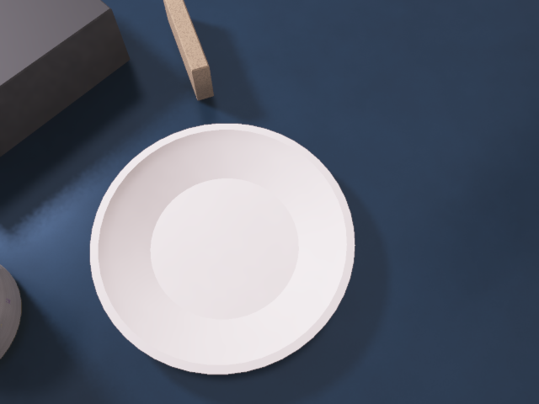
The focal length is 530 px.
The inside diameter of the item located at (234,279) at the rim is 0.140 meters.
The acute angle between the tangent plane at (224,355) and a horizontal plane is 32°.
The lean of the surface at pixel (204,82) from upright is 0°.
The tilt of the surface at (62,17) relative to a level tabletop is 0°.
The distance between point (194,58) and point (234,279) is 0.139 meters.
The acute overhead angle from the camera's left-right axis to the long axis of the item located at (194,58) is 70°.
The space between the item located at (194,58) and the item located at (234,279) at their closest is 0.030 meters.
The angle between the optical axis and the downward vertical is 23°.
